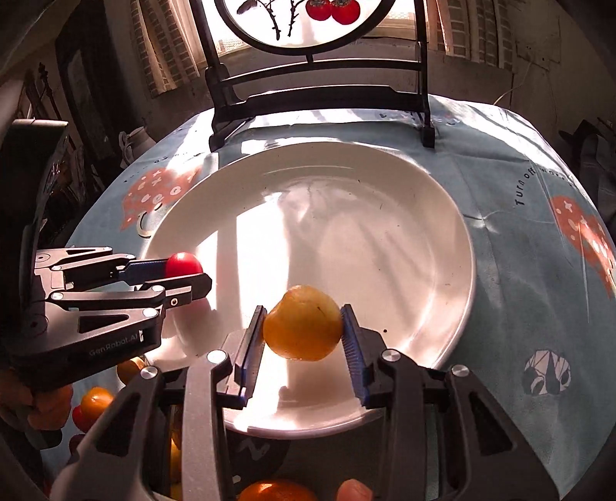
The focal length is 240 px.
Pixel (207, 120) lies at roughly 19.2 inches from the camera.
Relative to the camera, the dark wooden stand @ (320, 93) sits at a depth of 12.5 inches.
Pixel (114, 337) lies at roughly 2.7 inches from the camera.
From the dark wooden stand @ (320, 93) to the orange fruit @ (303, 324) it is 14.1 inches.
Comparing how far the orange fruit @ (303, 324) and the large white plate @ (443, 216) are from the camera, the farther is the large white plate.
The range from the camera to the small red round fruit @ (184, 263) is 6.1 inches.
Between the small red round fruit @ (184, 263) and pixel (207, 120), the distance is 19.4 inches.
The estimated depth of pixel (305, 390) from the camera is 4.5 inches.
